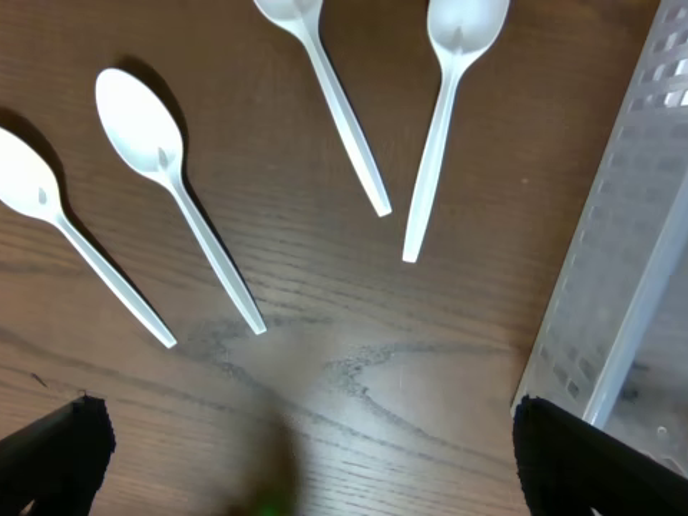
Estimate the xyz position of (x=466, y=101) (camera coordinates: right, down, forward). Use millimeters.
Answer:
(64, -82, 250)

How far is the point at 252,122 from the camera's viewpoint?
0.25 metres

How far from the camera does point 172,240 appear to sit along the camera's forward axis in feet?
0.88

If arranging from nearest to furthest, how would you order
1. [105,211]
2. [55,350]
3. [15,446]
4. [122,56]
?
1. [15,446]
2. [122,56]
3. [105,211]
4. [55,350]

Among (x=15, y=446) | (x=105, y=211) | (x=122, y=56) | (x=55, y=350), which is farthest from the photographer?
(x=55, y=350)

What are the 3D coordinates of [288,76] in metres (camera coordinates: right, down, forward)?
(-0.030, -0.097, 0.246)

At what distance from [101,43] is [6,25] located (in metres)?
0.05

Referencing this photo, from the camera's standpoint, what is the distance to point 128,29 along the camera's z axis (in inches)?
9.43

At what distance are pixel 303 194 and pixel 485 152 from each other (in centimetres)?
10.1

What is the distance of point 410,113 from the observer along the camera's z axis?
0.25 meters

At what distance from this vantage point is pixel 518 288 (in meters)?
0.28

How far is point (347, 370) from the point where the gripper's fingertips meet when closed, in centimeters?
19.8

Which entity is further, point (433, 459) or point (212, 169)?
point (433, 459)

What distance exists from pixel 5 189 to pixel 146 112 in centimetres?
9.9

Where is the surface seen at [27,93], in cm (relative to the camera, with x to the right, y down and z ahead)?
(-17.9, -9.3, 24.8)

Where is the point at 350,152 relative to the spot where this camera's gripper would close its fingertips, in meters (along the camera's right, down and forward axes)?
(0.012, -0.091, 0.160)

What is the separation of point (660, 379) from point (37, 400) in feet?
1.29

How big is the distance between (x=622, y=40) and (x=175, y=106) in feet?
0.77

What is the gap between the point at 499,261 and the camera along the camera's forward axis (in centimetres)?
27.2

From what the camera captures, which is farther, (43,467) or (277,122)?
(277,122)

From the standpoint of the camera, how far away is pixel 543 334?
28.0cm

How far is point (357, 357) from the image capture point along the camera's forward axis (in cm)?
28.8

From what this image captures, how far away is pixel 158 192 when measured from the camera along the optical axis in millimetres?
262

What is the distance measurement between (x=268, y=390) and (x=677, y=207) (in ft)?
0.75

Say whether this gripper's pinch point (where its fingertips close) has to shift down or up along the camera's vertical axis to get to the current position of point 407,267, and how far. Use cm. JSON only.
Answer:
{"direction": "up", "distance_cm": 2.9}

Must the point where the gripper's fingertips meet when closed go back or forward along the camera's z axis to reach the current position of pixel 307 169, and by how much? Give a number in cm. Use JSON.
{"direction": "forward", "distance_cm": 16.4}

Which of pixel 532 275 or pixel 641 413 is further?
pixel 641 413
